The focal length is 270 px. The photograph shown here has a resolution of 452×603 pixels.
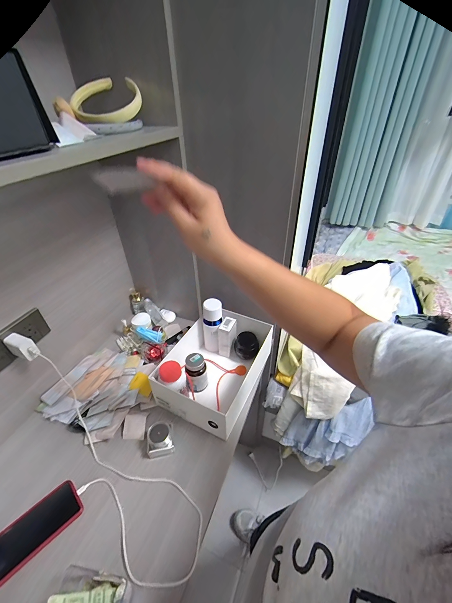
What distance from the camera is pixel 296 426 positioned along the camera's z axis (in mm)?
951

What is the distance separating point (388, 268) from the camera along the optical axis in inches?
43.82

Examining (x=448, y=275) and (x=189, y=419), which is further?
(x=448, y=275)

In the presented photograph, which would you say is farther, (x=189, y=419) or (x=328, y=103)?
(x=328, y=103)

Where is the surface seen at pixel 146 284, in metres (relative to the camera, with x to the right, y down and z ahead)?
(-0.272, -0.058, 0.908)

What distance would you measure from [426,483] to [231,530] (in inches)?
46.42

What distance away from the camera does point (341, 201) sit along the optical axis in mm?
1669

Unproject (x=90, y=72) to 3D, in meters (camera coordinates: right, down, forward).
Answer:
(-0.278, -0.472, 0.549)

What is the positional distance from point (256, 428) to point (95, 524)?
91.6 centimetres

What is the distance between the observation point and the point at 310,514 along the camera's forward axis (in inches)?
9.23

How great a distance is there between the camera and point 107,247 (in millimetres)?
824

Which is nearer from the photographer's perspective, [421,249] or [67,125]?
[67,125]

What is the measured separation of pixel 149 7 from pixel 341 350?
0.64 m

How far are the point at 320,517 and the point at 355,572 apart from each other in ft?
0.13

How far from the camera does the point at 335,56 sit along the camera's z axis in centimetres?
65.7

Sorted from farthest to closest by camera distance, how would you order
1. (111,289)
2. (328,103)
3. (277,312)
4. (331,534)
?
(111,289) > (328,103) > (277,312) > (331,534)

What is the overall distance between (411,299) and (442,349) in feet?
2.98

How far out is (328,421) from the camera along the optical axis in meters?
0.88

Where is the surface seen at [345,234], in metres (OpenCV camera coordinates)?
(0.823, -0.464, 1.838)

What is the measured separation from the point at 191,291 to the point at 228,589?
1062 mm

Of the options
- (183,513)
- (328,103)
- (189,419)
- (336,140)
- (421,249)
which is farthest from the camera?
(421,249)

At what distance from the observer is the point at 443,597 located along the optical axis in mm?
156

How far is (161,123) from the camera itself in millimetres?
565
